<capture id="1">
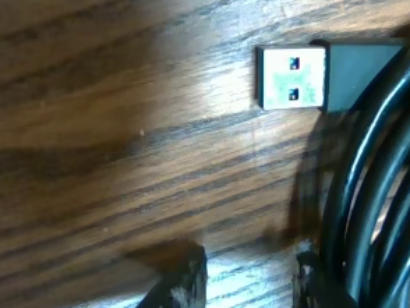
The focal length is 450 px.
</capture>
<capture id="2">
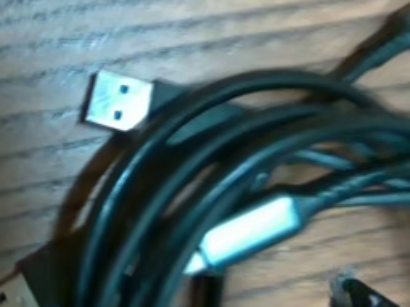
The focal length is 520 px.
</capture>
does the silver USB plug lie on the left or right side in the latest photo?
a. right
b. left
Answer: b
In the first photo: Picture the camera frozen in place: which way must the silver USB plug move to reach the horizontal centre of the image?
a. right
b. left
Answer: b
